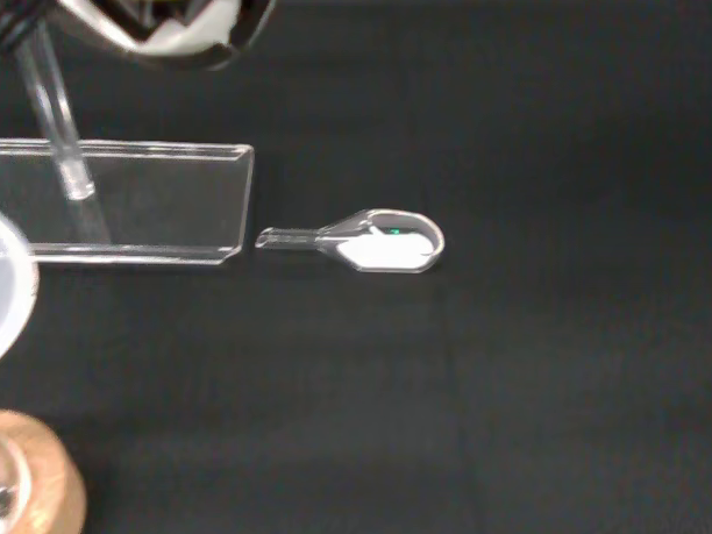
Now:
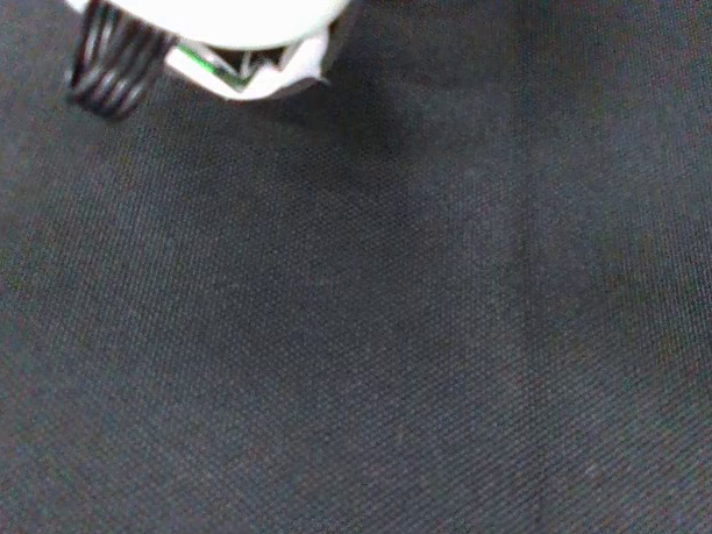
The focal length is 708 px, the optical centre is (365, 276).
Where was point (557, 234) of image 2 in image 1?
[460, 357]
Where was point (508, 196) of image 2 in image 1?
[445, 348]
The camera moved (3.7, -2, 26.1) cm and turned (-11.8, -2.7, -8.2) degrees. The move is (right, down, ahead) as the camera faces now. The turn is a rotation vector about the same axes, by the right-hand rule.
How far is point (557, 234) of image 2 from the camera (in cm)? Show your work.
In image 1: (460, 357)
Lens distortion: small
Without the rotation = (460, 357) rotated by (11.8, 2.7, 8.2) degrees = (492, 226)
Disparity in x = 492 − 557 = -65 px
Pixels from centre = 492 − 365 = 127 px
Depth = (focal length × move right − pixels from centre × move ahead) ÷ disparity = (708 × 3.7 − 127 × 26.1) ÷ (-65) = (2619.6 − 3314.7) ÷ (-65) = -695.1 ÷ (-65) = 10.7 cm
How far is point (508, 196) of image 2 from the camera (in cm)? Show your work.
In image 1: (445, 348)
Lens distortion: small
Without the rotation = (445, 348) rotated by (11.8, 2.7, 8.2) degrees = (478, 215)
Disparity in x = 478 − 508 = -30 px
Pixels from centre = 478 − 365 = 113 px
Depth = (focal length × move right − pixels from centre × move ahead) ÷ disparity = (708 × 3.7 − 113 × 26.1) ÷ (-30) = (2619.6 − 2949.3) ÷ (-30) = -329.7 ÷ (-30) = 11.0 cm
